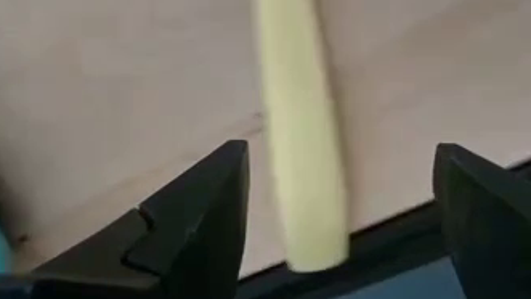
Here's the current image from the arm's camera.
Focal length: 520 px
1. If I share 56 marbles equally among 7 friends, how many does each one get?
Each friend gets 8 marbles.
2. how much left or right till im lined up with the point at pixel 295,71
Maybe 0.9 cm left.
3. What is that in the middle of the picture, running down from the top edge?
A long, pale yellow stick-like object
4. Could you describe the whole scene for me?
A long, pale yellow object lies across a light brown surface, reaching down between two black gripper fingers. A dark strip runs along the surface's lower edge, with a dull blue area beyond it. There is also a bit of teal at the far left, and the whole view is rather blurry.
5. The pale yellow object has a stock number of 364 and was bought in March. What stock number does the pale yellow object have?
Its stock number is 364.
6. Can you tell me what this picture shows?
A blurry close-up of a long, pale yellow object between two black gripper fingers, over a light brown surface.
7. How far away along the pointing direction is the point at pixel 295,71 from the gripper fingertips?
The point at pixel 295,71: 2.3 cm.
